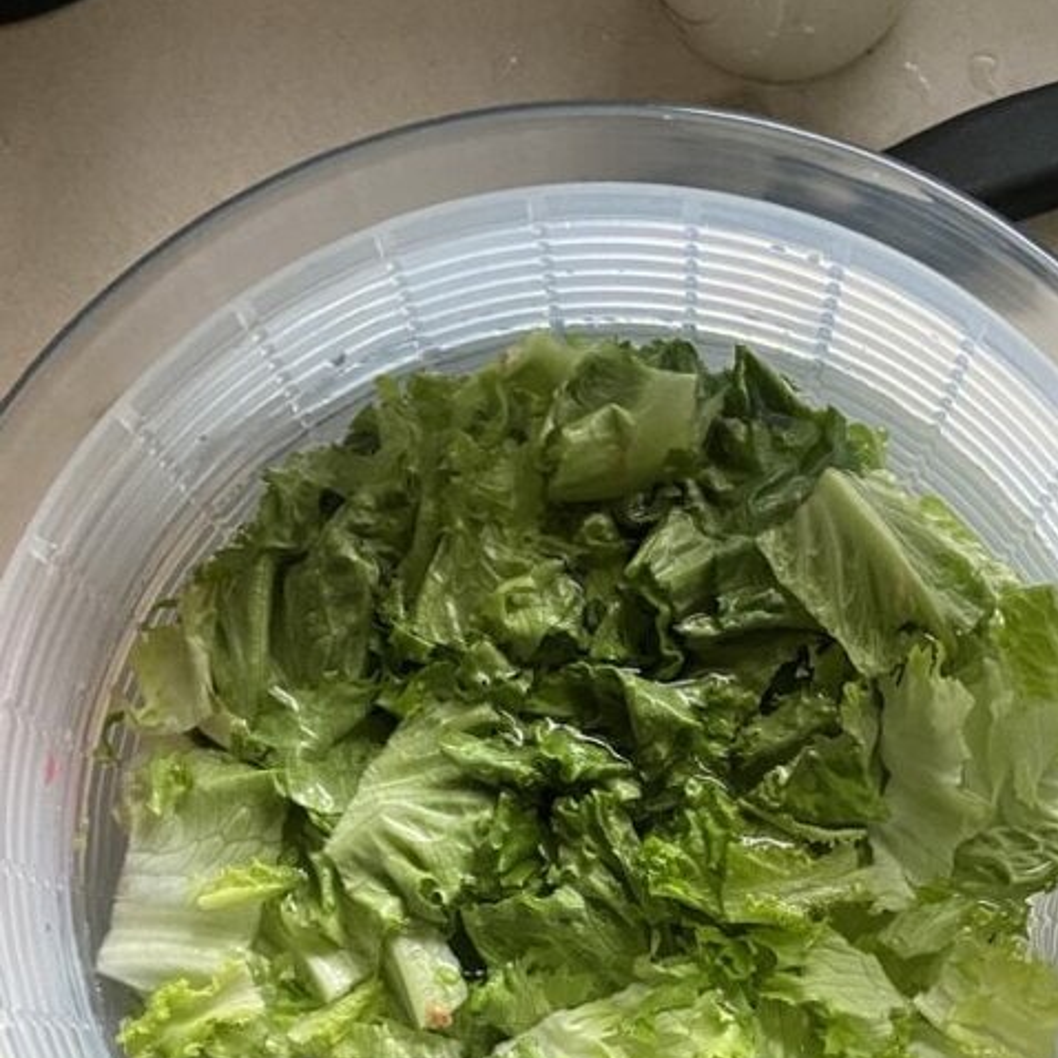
the lettuce near (594, 857) to the spot at (574, 764) straight line:
2 centimetres
the spot at (992, 786) / the green lettuce leaf near (189, 866) distance:
17 centimetres
the lettuce near (594, 857) distance from lens:
57 centimetres
the green lettuce leaf near (189, 866) observed depth:
57 centimetres
